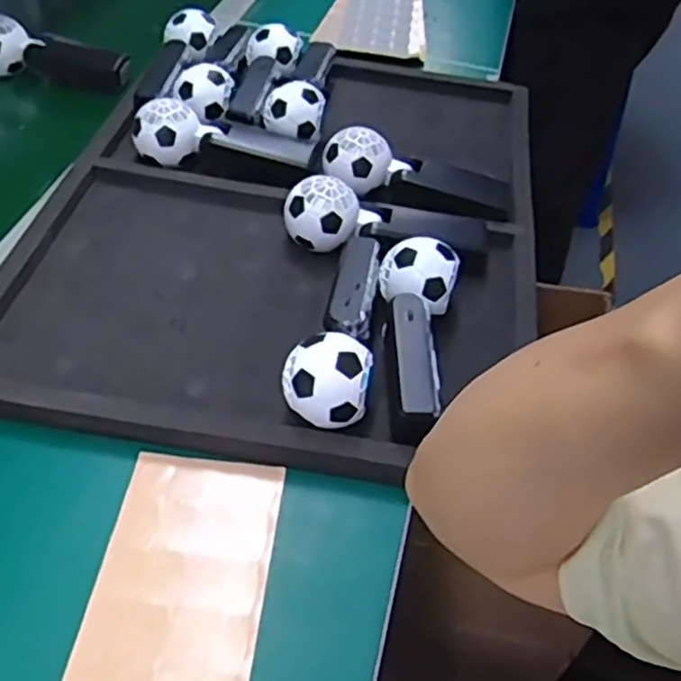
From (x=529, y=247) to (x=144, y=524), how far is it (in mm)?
400

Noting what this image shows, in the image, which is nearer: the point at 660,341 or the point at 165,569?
the point at 660,341

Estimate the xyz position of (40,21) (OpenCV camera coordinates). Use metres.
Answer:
(-0.775, -0.823, 1.846)

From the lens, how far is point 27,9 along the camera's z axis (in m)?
1.815

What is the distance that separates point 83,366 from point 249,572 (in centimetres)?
19.5

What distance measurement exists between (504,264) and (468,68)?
1.260ft

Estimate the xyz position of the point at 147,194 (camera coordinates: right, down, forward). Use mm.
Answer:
(-177, -134, 655)

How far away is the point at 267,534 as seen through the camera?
45.7cm

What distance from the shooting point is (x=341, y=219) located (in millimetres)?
598

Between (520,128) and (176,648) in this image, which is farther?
(520,128)

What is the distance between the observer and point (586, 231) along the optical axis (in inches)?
81.60

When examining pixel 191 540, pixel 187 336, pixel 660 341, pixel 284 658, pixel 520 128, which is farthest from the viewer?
pixel 520 128

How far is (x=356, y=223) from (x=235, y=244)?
0.108 metres

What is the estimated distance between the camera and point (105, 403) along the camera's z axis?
491mm

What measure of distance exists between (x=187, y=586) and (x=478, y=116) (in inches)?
23.60

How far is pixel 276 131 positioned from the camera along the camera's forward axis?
0.699m

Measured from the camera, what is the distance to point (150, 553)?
0.448 m

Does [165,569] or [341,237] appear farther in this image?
[341,237]

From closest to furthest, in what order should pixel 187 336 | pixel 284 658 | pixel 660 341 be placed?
1. pixel 660 341
2. pixel 284 658
3. pixel 187 336

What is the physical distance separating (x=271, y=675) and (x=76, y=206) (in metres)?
0.423

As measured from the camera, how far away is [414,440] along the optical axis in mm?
474

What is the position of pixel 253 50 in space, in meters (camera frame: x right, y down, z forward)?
(-0.094, -0.314, 0.775)

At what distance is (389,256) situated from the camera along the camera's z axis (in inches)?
22.05
